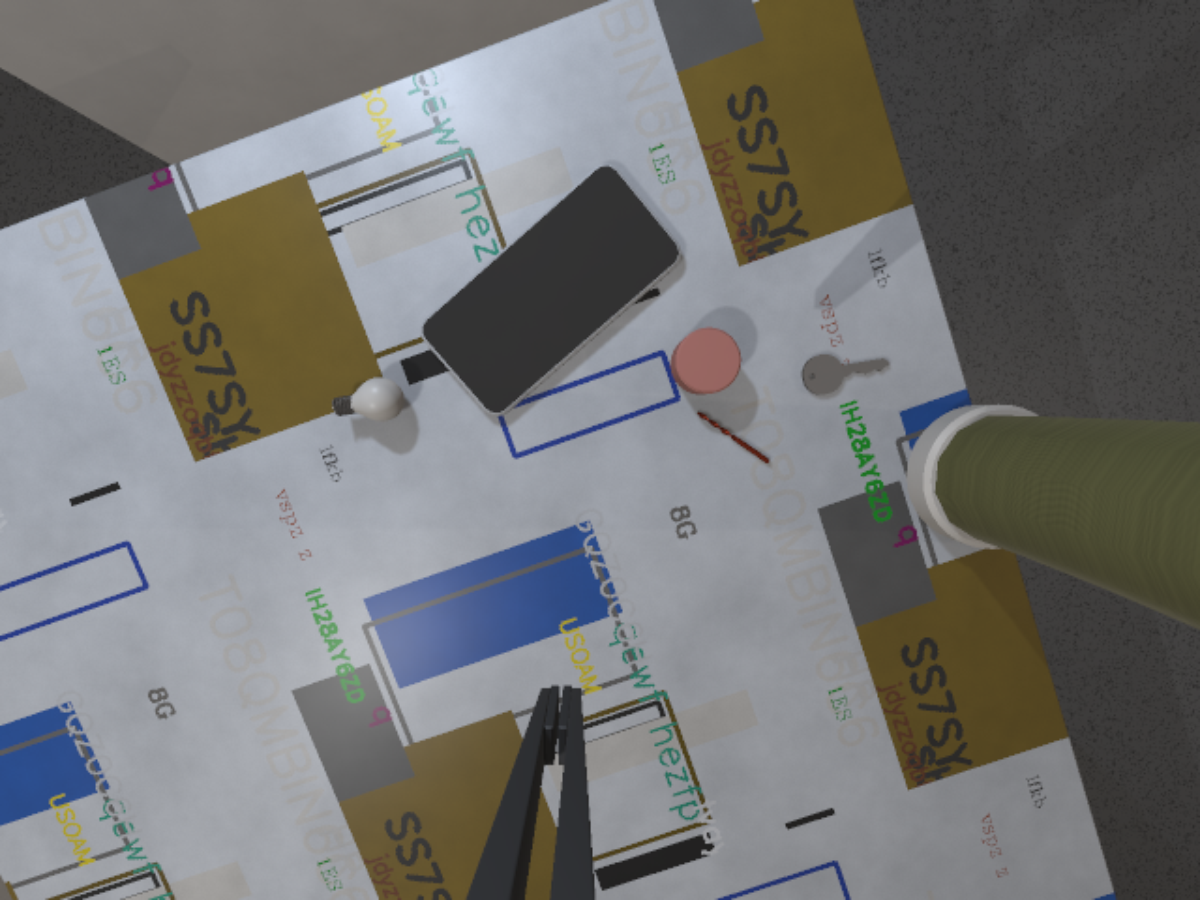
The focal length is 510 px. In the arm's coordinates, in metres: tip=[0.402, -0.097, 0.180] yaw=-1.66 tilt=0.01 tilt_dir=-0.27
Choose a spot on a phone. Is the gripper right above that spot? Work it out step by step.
Phone: at (552, 291)
Where the gripper would land: (584, 525)
Gap right in the picture ≈ -0.019 m
Gap up in the picture ≈ 0.148 m
Picture right, in the arm's axes = (cos(yaw), sin(yaw)) = (cos(-1.66), sin(-1.66)) = (-0.089, -0.996)
Picture up, in the arm's axes = (-sin(yaw), cos(yaw)) = (0.996, -0.089)
Move = gap right × picture right + gap up × picture up = -0.019 × (-0.089, -0.996) + 0.148 × (0.996, -0.089) = (0.149, 0.006) m
Target = tip + move = (0.402, -0.097) + (0.149, 0.006) = (0.551, -0.091) m
Length of the move = √(0.149² + 0.006²) = 0.149 m
Lined up (within 0.02 m)? 0.149 ≥ 0.02, so no
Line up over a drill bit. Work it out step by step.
Drill bit: at (735, 439)
Where the gripper would land: (584, 525)
Gap right in the picture ≈ 0.097 m
Gap up in the picture ≈ 0.056 m
Picture right, in the arm's axes = (cos(yaw), sin(yaw)) = (cos(-1.66), sin(-1.66)) = (-0.089, -0.996)
Picture up, in the arm's axes = (-sin(yaw), cos(yaw)) = (0.996, -0.089)
Move = gap right × picture right + gap up × picture up = 0.097 × (-0.089, -0.996) + 0.056 × (0.996, -0.089) = (0.047, -0.102) m
Target = tip + move = (0.402, -0.097) + (0.047, -0.102) = (0.449, -0.199) m
Length of the move = √(0.047² + (-0.102)²) = 0.112 m
Lined up before the move (within 0.02 m)? 0.112 ≥ 0.02, so no
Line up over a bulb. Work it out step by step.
Bulb: at (372, 400)
Where the gripper would land: (584, 525)
Gap right in the picture ≈ -0.125 m
Gap up in the picture ≈ 0.080 m
Picture right, in the arm's axes = (cos(yaw), sin(yaw)) = (cos(-1.66), sin(-1.66)) = (-0.089, -0.996)
Picture up, in the arm's axes = (-sin(yaw), cos(yaw)) = (0.996, -0.089)
Move = gap right × picture right + gap up × picture up = -0.125 × (-0.089, -0.996) + 0.080 × (0.996, -0.089) = (0.091, 0.117) m
Target = tip + move = (0.402, -0.097) + (0.091, 0.117) = (0.493, 0.020) m
Length of the move = √(0.091² + 0.117²) = 0.148 m
Lined up before the move (within 0.02 m)? 0.148 ≥ 0.02, so no
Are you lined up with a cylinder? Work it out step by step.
Cylinder: at (705, 360)
Where the gripper would land: (584, 525)
Gap right in the picture ≈ 0.073 m
Gap up in the picture ≈ 0.104 m
Picture right, in the arm's axes = (cos(yaw), sin(yaw)) = (cos(-1.66), sin(-1.66)) = (-0.089, -0.996)
Picture up, in the arm's axes = (-sin(yaw), cos(yaw)) = (0.996, -0.089)
Move = gap right × picture right + gap up × picture up = 0.073 × (-0.089, -0.996) + 0.104 × (0.996, -0.089) = (0.097, -0.082) m
Target = tip + move = (0.402, -0.097) + (0.097, -0.082) = (0.499, -0.179) m
Length of the move = √(0.097² + (-0.082)²) = 0.127 m
Lined up (within 0.02 m)? 0.127 ≥ 0.02, so no
